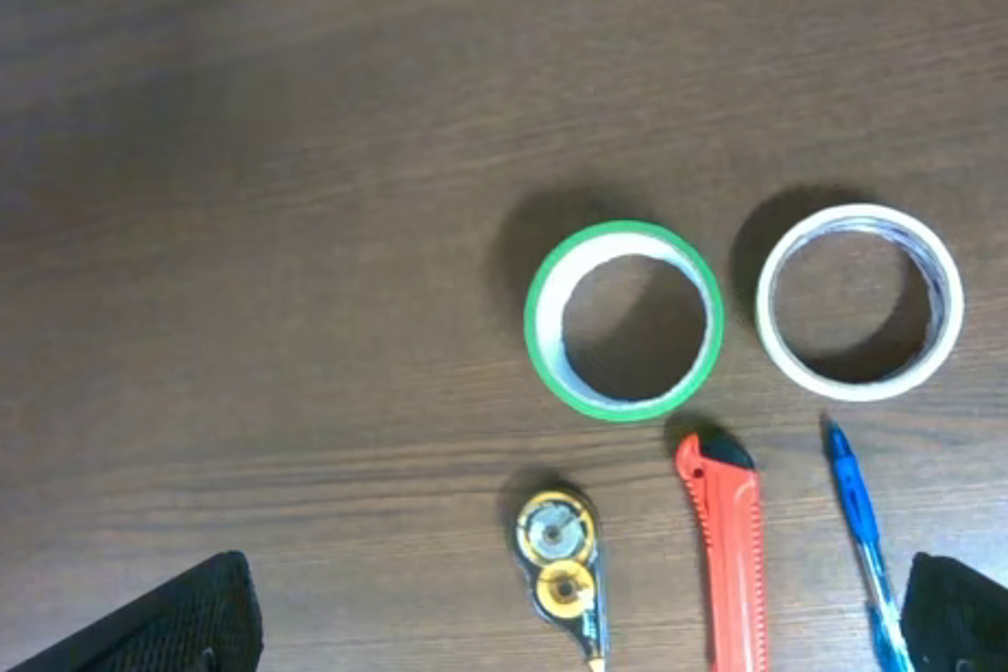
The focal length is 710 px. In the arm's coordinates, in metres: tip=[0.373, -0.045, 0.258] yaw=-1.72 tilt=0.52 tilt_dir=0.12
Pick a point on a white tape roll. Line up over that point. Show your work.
White tape roll: at (862, 219)
Going straight down, the gripper lands at: (669, 437)
Gap right in the image ≈ 0.092 m
Gap up in the image ≈ 0.104 m
Image right, in the arm's axes = (cos(yaw), sin(yaw)) = (cos(-1.72), sin(-1.72)) = (-0.149, -0.989)
Image up, in the arm's axes = (-sin(yaw), cos(yaw)) = (0.989, -0.149)
Move = gap right × image right + gap up × image up = 0.092 × (-0.149, -0.989) + 0.104 × (0.989, -0.149) = (0.089, -0.106) m
New position = tip + move = (0.373, -0.045) + (0.089, -0.106) = (0.462, -0.151) m
Distance to move = √(0.089² + (-0.106)²) = 0.138 m
Lined up already (within 0.02 m)? 0.138 ≥ 0.02, so no
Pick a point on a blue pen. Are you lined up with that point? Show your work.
Blue pen: at (882, 625)
Going straight down, the gripper lands at: (669, 437)
Gap right in the image ≈ 0.101 m
Gap up in the image ≈ -0.087 m
Image right, in the arm's axes = (cos(yaw), sin(yaw)) = (cos(-1.72), sin(-1.72)) = (-0.149, -0.989)
Image up, in the arm's axes = (-sin(yaw), cos(yaw)) = (0.989, -0.149)
Move = gap right × image right + gap up × image up = 0.101 × (-0.149, -0.989) + (-0.087) × (0.989, -0.149) = (-0.101, -0.087) m
New position = tip + move = (0.373, -0.045) + (-0.101, -0.087) = (0.272, -0.132) m
Distance to move = √((-0.101)² + (-0.087)²) = 0.133 m
Lined up (within 0.02 m)? 0.133 ≥ 0.02, so no
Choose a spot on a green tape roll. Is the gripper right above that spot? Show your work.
Green tape roll: at (625, 236)
Going straight down, the gripper lands at: (669, 437)
Gap right in the image ≈ -0.017 m
Gap up in the image ≈ 0.093 m
Image right, in the arm's axes = (cos(yaw), sin(yaw)) = (cos(-1.72), sin(-1.72)) = (-0.149, -0.989)
Image up, in the arm's axes = (-sin(yaw), cos(yaw)) = (0.989, -0.149)
Move = gap right × image right + gap up × image up = -0.017 × (-0.149, -0.989) + 0.093 × (0.989, -0.149) = (0.095, 0.003) m
New position = tip + move = (0.373, -0.045) + (0.095, 0.003) = (0.468, -0.042) m
Distance to move = √(0.095² + 0.003²) = 0.095 m
Lined up (within 0.02 m)? 0.095 ≥ 0.02, so no
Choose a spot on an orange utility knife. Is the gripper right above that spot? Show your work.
Orange utility knife: at (716, 470)
Going straight down, the gripper lands at: (669, 437)
Gap right in the image ≈ 0.023 m
Gap up in the image ≈ -0.014 m
Image right, in the arm's axes = (cos(yaw), sin(yaw)) = (cos(-1.72), sin(-1.72)) = (-0.149, -0.989)
Image up, in the arm's axes = (-sin(yaw), cos(yaw)) = (0.989, -0.149)
Move = gap right × image right + gap up × image up = 0.023 × (-0.149, -0.989) + (-0.014) × (0.989, -0.149) = (-0.017, -0.021) m
New position = tip + move = (0.373, -0.045) + (-0.017, -0.021) = (0.356, -0.066) m
Distance to move = √((-0.017)² + (-0.021)²) = 0.027 m
Lined up (within 0.02 m)? 0.027 ≥ 0.02, so no
